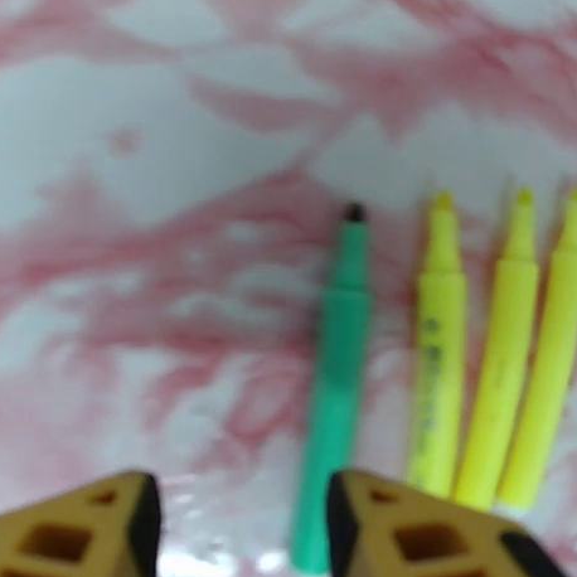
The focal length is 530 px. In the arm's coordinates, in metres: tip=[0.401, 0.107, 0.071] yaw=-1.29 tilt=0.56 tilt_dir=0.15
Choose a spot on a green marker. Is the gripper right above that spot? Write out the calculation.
Green marker: at (344, 328)
Where the gripper would land: (237, 418)
Error right in the picture ≈ 0.030 m
Error up in the picture ≈ 0.029 m
Picture right, in the arm's axes = (cos(yaw), sin(yaw)) = (cos(-1.29), sin(-1.29)) = (0.277, -0.961)
Picture up, in the arm's axes = (-sin(yaw), cos(yaw)) = (0.961, 0.277)
Move = error right · picture right + error up · picture up = 0.030 · (0.277, -0.961) + 0.029 · (0.961, 0.277) = (0.036, -0.021) m
New position = tip + move = (0.401, 0.107) + (0.036, -0.021) = (0.437, 0.086) m
Distance to move = √(0.036² + (-0.021)²) = 0.042 m
Lined up (within 0.02 m)? 0.042 ≥ 0.02, so no
